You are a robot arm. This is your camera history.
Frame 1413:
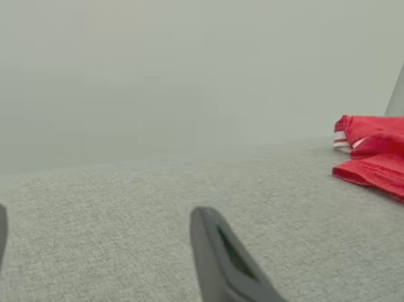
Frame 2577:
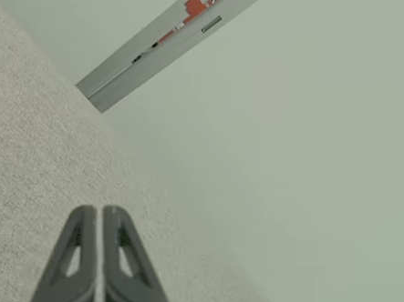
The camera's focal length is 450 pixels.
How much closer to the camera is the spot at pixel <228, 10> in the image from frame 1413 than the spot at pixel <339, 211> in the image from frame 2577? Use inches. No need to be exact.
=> 9 inches
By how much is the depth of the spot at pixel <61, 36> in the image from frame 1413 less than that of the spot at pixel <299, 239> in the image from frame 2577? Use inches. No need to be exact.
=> 16 inches
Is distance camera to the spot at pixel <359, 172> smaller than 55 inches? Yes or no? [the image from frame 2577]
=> yes
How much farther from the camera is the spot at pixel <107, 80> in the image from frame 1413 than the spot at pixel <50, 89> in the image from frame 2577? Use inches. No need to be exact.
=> 12 inches
